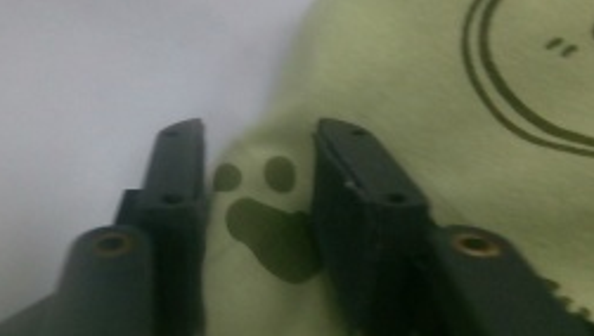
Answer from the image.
depth of the spot at (207, 88)
In cm, please.
Answer:
12.8cm
How far off is the spot at (39, 34) from whoever took this picture? In cm, please.
Answer:
12.7cm
The spot at (528, 114) is how far from the spot at (81, 91)? In cm, please.
Answer:
9.8cm
